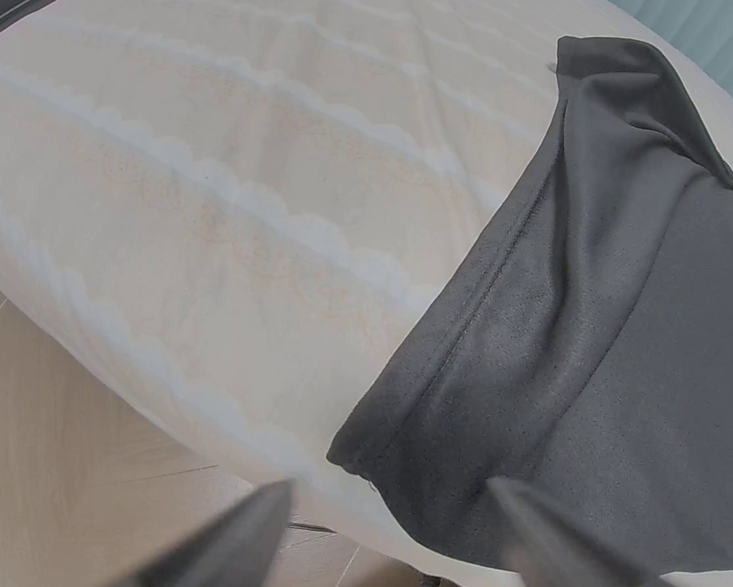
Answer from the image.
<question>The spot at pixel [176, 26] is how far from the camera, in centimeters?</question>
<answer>19.6 cm or so.</answer>
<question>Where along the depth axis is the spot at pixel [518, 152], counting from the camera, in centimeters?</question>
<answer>The depth is 18.1 cm.</answer>
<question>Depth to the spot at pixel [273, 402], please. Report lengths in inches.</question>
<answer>About 4.2 in.</answer>
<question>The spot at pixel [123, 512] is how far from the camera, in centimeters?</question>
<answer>About 36.4 cm.</answer>
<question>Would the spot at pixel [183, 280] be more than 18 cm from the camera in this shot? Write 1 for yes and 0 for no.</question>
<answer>0</answer>
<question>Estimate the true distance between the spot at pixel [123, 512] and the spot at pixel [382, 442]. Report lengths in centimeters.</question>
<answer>I get 50.5 cm.</answer>
